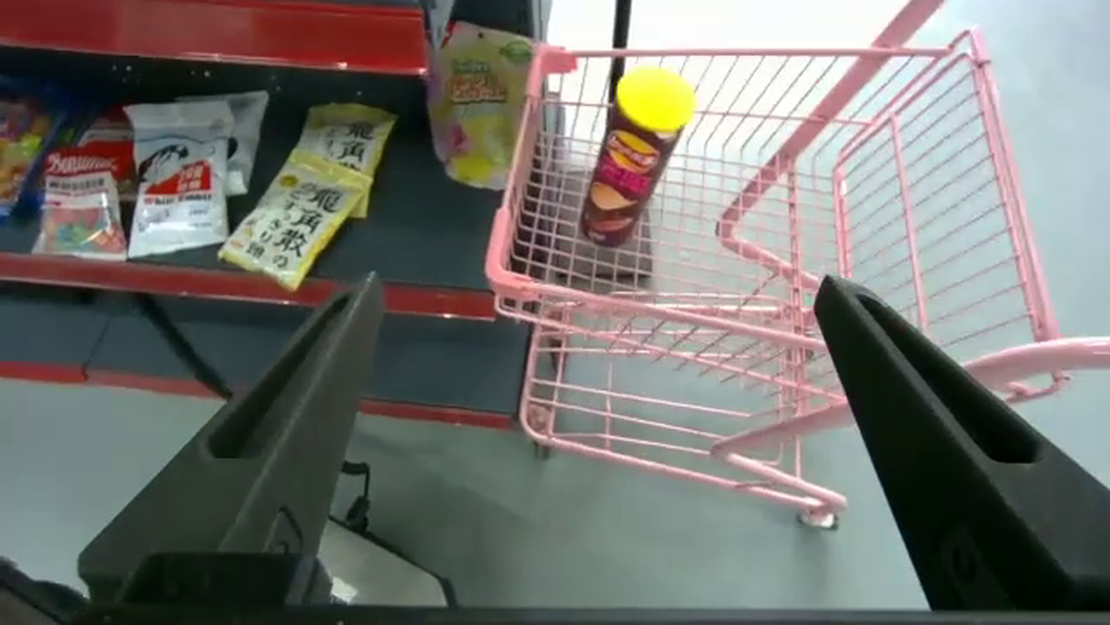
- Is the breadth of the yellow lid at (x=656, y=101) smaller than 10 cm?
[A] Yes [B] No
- [A] Yes
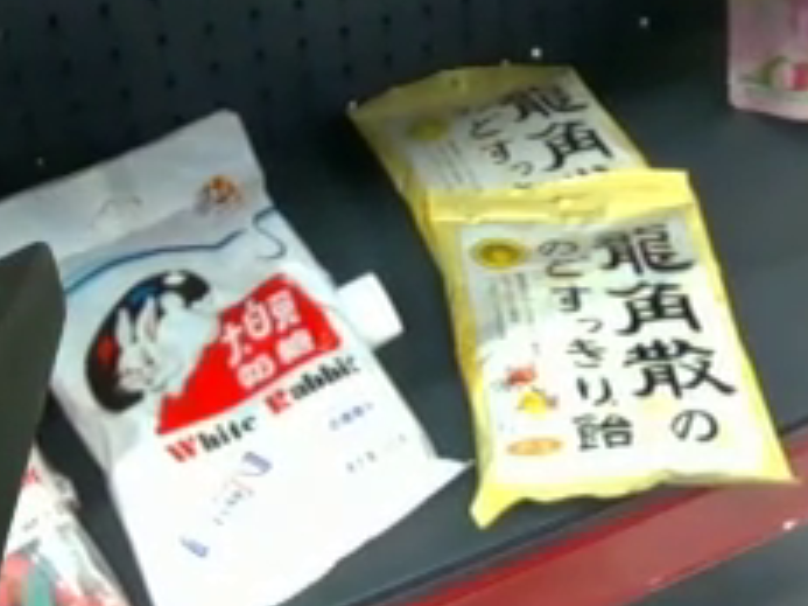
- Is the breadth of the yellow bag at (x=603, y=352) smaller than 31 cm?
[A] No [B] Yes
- [B] Yes
